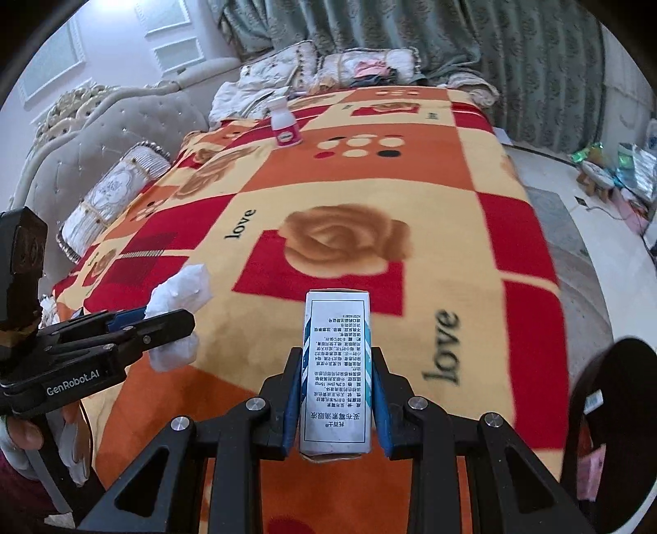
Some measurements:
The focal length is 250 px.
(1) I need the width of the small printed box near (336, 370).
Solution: 0.027 meters.
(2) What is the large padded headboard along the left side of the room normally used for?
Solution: It is normally used to support and decorate the head of a bed.
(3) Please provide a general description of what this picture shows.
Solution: The picture shows a bedroom in which a black gripper holds a small printed box above a bed with a colourful patterned cover, while a second gripper at the left holds a crumpled white tissue.
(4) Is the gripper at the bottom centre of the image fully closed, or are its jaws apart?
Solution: Its jaws are apart, with an object held between them.
